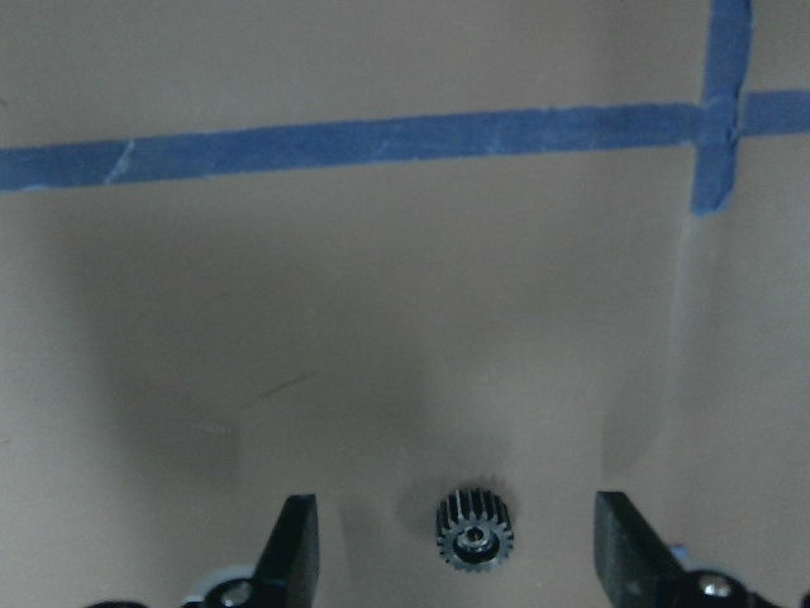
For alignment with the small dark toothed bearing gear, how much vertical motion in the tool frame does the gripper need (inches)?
Down: 0.2in
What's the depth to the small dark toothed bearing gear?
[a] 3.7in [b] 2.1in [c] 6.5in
c
